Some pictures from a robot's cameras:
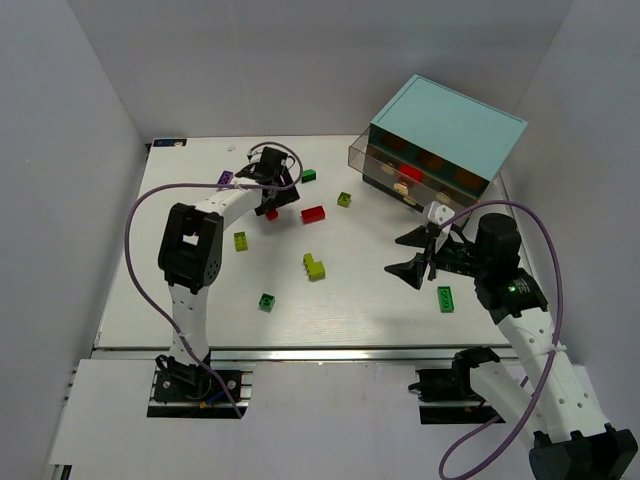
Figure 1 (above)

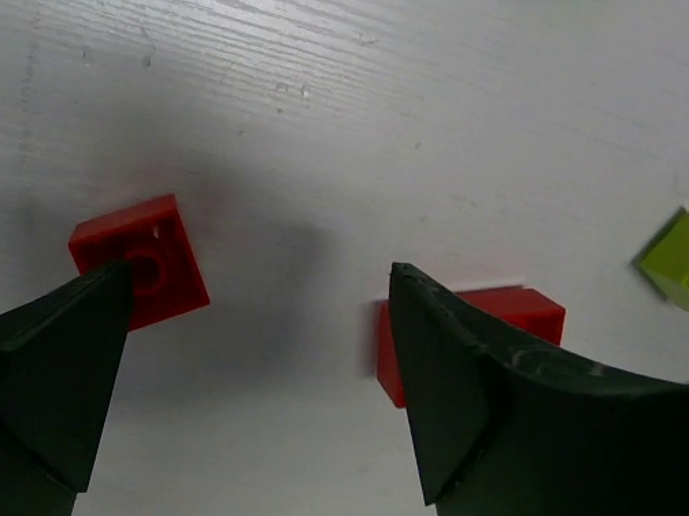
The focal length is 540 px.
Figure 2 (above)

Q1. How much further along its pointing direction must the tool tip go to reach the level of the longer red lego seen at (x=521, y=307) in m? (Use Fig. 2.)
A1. 0.015

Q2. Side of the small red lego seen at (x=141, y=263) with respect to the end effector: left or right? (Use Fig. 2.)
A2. left

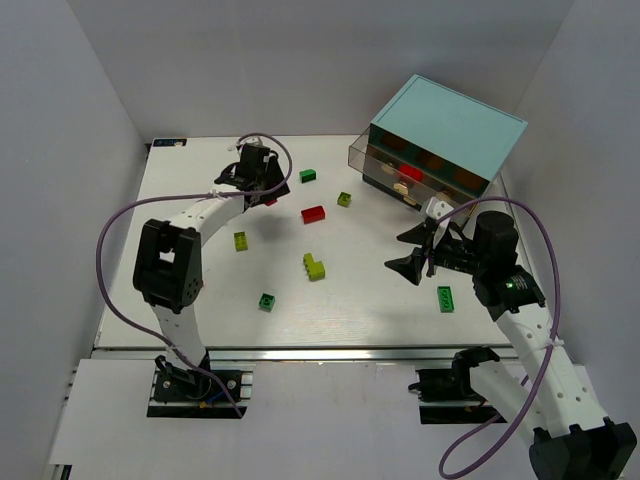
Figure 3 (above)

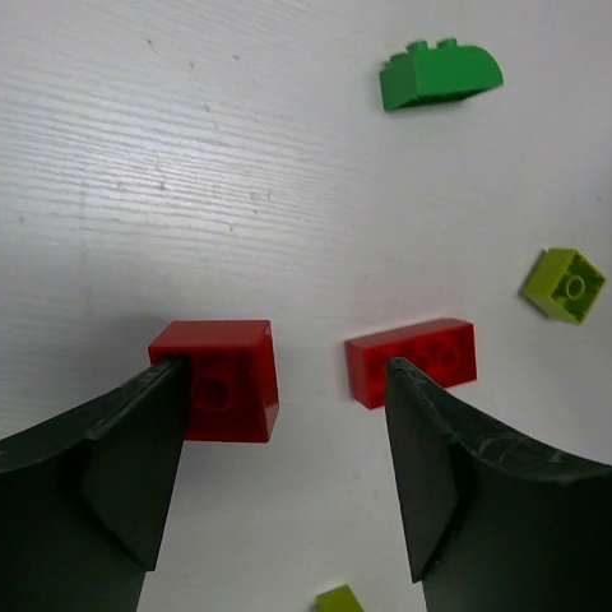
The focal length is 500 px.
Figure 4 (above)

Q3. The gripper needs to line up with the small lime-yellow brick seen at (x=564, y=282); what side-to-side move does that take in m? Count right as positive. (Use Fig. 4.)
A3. +0.150

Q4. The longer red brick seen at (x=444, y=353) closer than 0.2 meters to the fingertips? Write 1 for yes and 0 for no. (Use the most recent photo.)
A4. 1

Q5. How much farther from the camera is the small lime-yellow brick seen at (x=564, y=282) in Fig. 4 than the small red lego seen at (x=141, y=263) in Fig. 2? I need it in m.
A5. 0.123

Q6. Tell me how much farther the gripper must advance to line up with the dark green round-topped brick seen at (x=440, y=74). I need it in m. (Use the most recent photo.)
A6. 0.143

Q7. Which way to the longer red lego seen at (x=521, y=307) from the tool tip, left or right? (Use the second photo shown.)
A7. right

